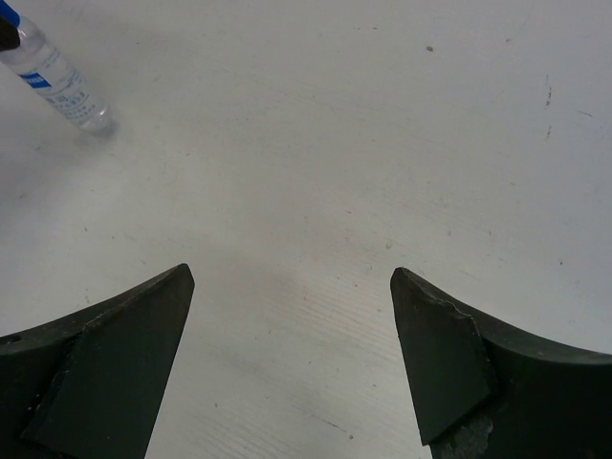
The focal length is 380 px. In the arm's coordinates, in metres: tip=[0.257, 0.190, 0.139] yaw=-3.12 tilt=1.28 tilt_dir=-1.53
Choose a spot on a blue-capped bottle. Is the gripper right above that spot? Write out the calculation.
Blue-capped bottle: at (26, 52)
Going straight down, the gripper lands at: (306, 325)
Gap right in the image ≈ -0.170 m
Gap up in the image ≈ 0.150 m
Image right, in the arm's axes = (cos(yaw), sin(yaw)) = (cos(-3.12), sin(-3.12)) = (-1.000, -0.022)
Image up, in the arm's axes = (-sin(yaw), cos(yaw)) = (0.022, -1.000)
Move = gap right × image right + gap up × image up = -0.170 × (-1.000, -0.022) + 0.150 × (0.022, -1.000) = (0.173, -0.146) m
Goal = tip + move = (0.257, 0.190) + (0.173, -0.146) = (0.430, 0.044) m
Distance to move = √(0.173² + (-0.146)²) = 0.226 m
Lined up (within 0.02 m)? 0.226 ≥ 0.02, so no
